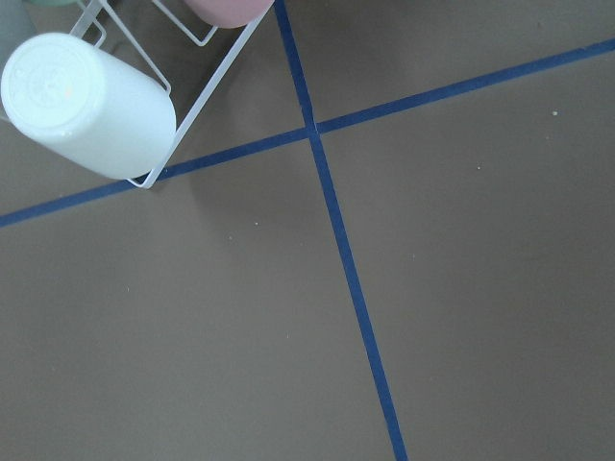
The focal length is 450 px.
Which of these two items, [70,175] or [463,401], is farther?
[70,175]

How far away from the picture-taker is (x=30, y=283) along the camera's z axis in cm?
40.0

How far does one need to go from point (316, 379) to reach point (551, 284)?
0.21 meters

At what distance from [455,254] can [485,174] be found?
72 millimetres

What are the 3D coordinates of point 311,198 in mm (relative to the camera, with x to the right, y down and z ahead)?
(3, -30, 384)

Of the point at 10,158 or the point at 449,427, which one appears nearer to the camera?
the point at 449,427

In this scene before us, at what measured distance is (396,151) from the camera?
380 millimetres

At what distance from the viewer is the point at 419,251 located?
37.7 centimetres

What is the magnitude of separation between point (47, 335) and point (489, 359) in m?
0.39

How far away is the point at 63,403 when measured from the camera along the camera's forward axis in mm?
396

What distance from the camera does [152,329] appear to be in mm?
392

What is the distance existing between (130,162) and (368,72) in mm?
212

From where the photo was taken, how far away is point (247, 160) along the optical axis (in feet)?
1.27

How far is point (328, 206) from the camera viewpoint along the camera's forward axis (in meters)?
0.38

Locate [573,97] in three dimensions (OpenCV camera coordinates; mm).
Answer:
(220, -113, 370)

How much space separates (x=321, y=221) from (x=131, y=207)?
0.552 ft

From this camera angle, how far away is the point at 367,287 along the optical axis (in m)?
0.38

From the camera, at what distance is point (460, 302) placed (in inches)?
14.74

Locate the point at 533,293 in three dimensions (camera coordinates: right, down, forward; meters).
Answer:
(0.187, 0.050, 0.371)

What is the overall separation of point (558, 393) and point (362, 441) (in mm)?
167
